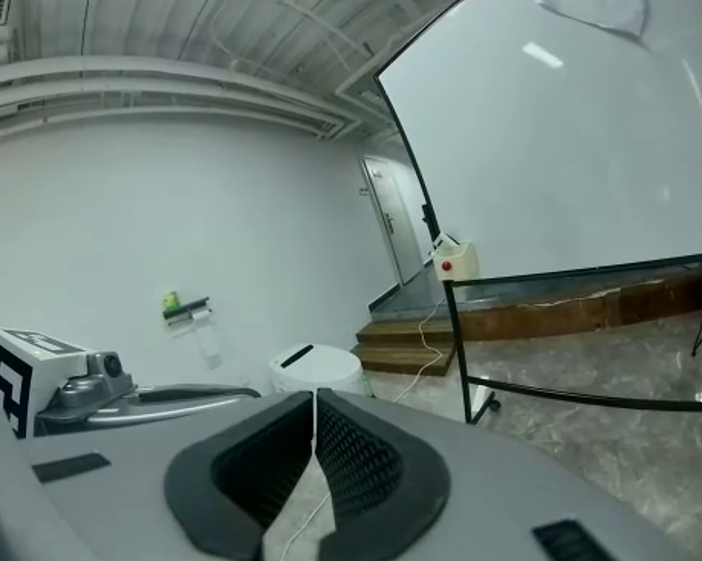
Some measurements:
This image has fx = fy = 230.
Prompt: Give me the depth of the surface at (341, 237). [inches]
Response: 97.9 in

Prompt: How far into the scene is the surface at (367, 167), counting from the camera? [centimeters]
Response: 322.6 cm

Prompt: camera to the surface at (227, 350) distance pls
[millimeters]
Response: 1348 mm

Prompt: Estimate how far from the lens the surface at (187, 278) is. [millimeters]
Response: 1215 mm

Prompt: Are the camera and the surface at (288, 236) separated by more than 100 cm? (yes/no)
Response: yes

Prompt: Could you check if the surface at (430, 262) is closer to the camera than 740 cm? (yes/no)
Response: yes

